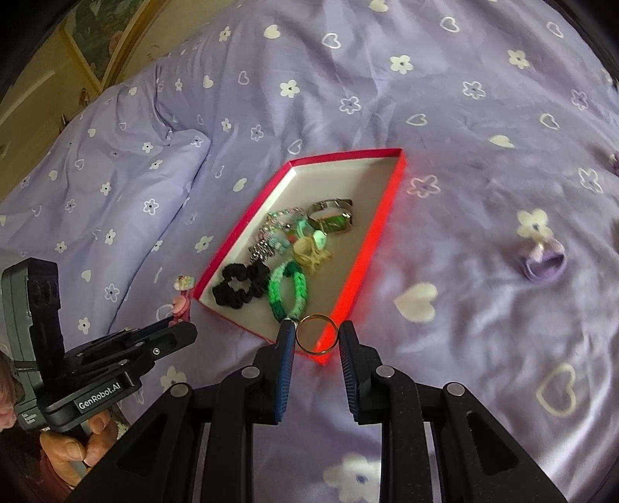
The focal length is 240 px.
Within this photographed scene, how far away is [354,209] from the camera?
290 mm

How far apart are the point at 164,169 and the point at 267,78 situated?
0.374 meters

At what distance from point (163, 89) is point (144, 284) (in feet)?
2.155

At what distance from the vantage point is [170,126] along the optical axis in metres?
0.635

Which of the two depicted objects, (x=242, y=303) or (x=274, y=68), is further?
(x=274, y=68)

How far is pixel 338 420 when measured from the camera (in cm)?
14.6

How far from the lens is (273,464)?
0.117m

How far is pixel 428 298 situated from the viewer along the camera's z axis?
0.580 feet

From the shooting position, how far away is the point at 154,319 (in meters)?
0.335

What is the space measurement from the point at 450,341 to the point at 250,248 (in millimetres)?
271

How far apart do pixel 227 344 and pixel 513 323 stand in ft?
0.924

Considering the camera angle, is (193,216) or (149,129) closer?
(193,216)

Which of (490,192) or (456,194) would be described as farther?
(456,194)

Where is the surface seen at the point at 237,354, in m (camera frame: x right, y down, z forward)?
(-0.084, 0.098, 0.238)

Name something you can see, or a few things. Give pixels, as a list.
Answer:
- purple hair tie (544,259)
- thin gold ring (317,333)

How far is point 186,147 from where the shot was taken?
0.572m

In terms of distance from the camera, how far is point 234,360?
23.4cm

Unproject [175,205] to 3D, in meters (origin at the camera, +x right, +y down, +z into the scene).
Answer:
(-0.392, -0.168, 0.570)
